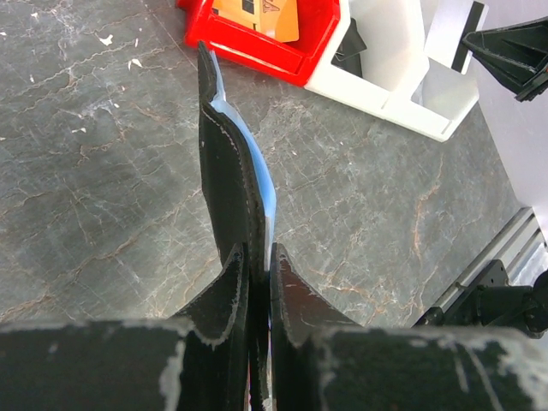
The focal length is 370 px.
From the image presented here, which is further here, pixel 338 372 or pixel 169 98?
pixel 169 98

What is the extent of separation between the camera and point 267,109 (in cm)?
35.2

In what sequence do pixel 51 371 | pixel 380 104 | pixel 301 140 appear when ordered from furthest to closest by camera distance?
pixel 380 104
pixel 301 140
pixel 51 371

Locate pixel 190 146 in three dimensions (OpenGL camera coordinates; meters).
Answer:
(-0.067, 0.047, -0.294)

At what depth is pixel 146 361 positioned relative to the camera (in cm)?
3.1

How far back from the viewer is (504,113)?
2.157 feet

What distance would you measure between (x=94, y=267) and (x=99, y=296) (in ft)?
0.06

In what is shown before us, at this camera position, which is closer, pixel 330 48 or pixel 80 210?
pixel 80 210

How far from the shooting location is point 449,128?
47.2 cm

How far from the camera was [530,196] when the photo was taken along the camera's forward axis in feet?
2.22

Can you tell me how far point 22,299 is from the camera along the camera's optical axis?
208mm

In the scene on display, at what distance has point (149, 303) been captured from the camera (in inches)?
9.83

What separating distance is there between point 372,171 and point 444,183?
154 millimetres

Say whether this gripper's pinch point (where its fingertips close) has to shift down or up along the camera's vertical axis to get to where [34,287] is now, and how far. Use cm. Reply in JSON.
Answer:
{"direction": "down", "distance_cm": 2.9}

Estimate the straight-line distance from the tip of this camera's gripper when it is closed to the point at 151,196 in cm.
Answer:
14.6

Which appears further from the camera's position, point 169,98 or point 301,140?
point 301,140

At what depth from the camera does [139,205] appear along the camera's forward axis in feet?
0.85

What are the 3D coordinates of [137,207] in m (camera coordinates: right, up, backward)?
(-0.097, -0.001, -0.259)

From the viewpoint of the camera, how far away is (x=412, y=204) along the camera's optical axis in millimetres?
461

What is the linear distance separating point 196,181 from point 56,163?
0.319 feet

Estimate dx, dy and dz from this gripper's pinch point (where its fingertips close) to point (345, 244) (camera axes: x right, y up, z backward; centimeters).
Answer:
(7.7, -2.0, -22.6)

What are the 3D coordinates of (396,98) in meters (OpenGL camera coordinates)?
(0.132, 0.117, -0.404)

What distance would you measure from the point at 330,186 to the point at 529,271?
460 mm

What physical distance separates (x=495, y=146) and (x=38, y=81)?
68.4 centimetres

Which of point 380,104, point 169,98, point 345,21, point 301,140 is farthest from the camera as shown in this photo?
point 380,104

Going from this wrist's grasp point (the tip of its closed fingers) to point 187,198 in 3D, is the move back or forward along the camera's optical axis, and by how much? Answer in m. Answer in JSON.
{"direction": "forward", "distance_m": 0.134}

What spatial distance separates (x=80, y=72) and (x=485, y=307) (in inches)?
19.81
